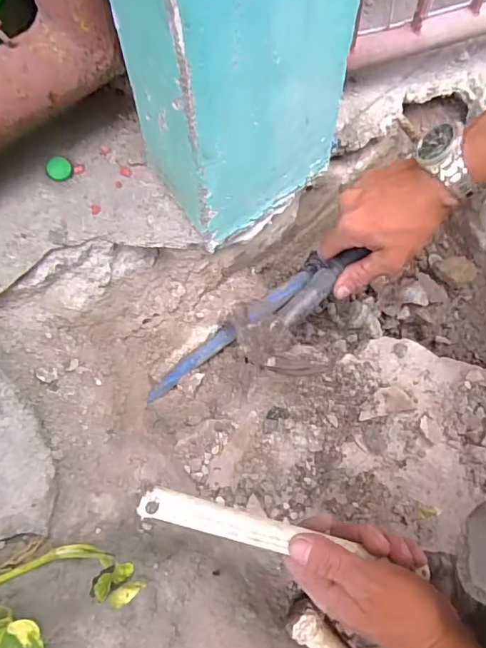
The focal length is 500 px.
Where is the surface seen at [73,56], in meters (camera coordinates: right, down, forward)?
(-0.120, -0.190, 0.379)

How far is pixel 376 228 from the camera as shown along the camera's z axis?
1.421ft

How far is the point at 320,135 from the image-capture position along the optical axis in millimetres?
481

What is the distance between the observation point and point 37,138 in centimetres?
44.8

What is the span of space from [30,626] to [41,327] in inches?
9.14

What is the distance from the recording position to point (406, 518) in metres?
0.451

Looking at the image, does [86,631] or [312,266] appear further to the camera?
[312,266]

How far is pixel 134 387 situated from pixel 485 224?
44.8 cm

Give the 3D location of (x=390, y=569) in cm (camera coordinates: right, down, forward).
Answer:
(10.3, 17.1, 32.7)

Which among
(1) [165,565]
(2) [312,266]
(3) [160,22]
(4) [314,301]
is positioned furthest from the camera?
(2) [312,266]

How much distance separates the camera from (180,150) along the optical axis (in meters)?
0.381

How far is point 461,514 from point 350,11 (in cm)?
44.4

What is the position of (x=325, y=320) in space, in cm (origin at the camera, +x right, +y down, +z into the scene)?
(10.1, -0.3, 59.5)

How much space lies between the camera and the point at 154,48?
321 mm

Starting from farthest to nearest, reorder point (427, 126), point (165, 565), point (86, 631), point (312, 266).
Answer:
1. point (427, 126)
2. point (312, 266)
3. point (165, 565)
4. point (86, 631)

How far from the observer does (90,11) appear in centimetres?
36.1

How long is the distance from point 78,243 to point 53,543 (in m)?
0.238

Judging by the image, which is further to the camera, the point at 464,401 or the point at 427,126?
the point at 427,126

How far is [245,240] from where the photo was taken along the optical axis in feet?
1.689

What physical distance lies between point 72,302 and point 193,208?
0.446ft

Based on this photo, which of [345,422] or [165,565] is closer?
[165,565]

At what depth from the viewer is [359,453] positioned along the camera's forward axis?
0.474 metres

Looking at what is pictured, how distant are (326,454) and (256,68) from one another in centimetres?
33.2
